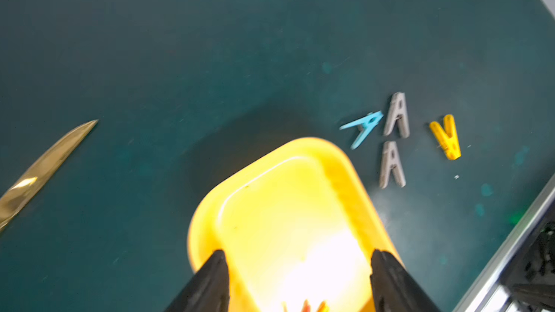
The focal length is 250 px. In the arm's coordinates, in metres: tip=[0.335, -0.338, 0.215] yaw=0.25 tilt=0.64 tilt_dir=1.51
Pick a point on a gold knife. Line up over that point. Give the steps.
Gold knife: pixel (22, 186)
Going straight down, the gripper lands at: (266, 197)
Gap right in the picture ≈ -0.233 m
Gap up in the picture ≈ 0.016 m
Picture right, in the arm's axes = (cos(yaw), sin(yaw)) = (cos(0.25), sin(0.25)) = (0.969, 0.247)
Picture up, in the arm's axes = (-sin(yaw), cos(yaw)) = (-0.247, 0.969)
Move = gap right × picture right + gap up × picture up = -0.233 × (0.969, 0.247) + 0.016 × (-0.247, 0.969) = (-0.230, -0.042) m
Goal = tip + move = (0.335, -0.338) + (-0.230, -0.042) = (0.105, -0.380) m
Distance to move = √((-0.230)² + (-0.042)²) = 0.234 m
Lined up before moving (within 0.02 m)? 0.234 ≥ 0.02, so no
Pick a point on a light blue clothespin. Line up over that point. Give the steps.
Light blue clothespin: pixel (373, 120)
Going straight down, the gripper lands at: (266, 197)
Gap right in the picture ≈ 0.137 m
Gap up in the picture ≈ 0.087 m
Picture right, in the arm's axes = (cos(yaw), sin(yaw)) = (cos(0.25), sin(0.25)) = (0.969, 0.247)
Picture up, in the arm's axes = (-sin(yaw), cos(yaw)) = (-0.247, 0.969)
Move = gap right × picture right + gap up × picture up = 0.137 × (0.969, 0.247) + 0.087 × (-0.247, 0.969) = (0.111, 0.118) m
Goal = tip + move = (0.335, -0.338) + (0.111, 0.118) = (0.446, -0.220) m
Distance to move = √(0.111² + 0.118²) = 0.162 m
Lined up before moving (within 0.02 m)? 0.162 ≥ 0.02, so no
